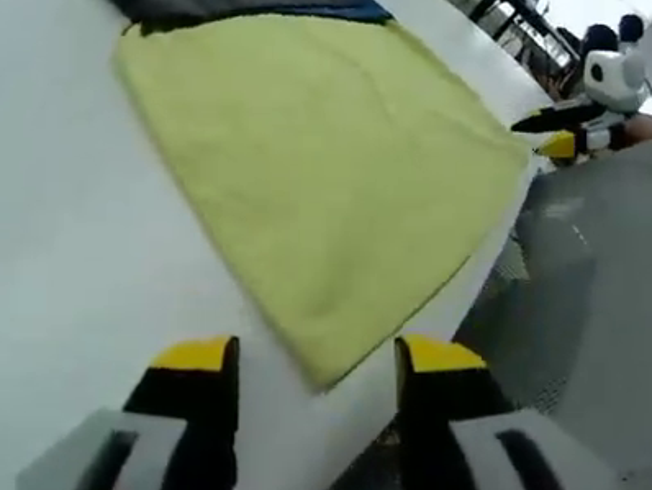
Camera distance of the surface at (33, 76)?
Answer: The depth is 0.129 m.
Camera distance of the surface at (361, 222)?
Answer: The depth is 0.189 m.
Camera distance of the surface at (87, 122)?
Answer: The depth is 0.138 m.
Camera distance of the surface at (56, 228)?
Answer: The depth is 0.113 m.
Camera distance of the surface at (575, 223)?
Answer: The depth is 0.253 m.
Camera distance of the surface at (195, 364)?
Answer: The depth is 0.097 m.
